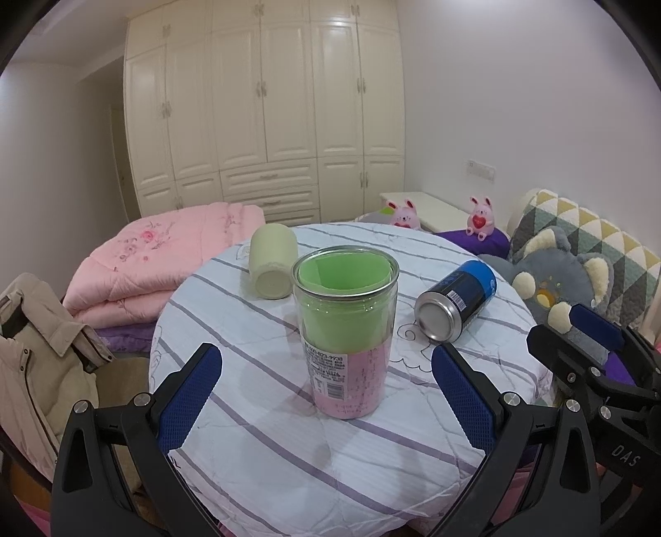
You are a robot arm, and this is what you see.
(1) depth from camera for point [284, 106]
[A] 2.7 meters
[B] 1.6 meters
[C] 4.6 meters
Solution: [B] 1.6 meters
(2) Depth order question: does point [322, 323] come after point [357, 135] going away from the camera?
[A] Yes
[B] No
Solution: [B] No
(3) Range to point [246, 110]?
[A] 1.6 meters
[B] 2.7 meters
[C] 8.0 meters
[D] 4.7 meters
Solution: [A] 1.6 meters
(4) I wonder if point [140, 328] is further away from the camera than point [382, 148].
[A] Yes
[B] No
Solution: [B] No
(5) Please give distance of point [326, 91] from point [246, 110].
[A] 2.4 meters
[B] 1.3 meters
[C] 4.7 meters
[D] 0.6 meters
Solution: [D] 0.6 meters
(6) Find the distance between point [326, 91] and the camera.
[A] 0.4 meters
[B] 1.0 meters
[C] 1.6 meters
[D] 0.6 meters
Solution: [C] 1.6 meters
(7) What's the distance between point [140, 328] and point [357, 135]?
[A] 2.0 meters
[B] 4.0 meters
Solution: [A] 2.0 meters
